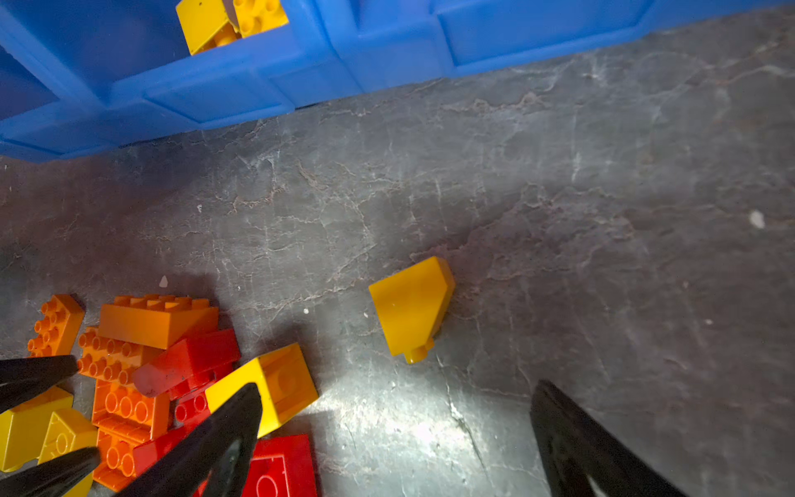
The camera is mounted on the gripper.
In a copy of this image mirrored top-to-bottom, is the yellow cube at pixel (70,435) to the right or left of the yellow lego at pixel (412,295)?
left

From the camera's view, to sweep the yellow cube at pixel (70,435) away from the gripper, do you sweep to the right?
no

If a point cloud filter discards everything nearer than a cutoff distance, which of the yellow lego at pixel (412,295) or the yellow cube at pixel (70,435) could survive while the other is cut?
the yellow cube

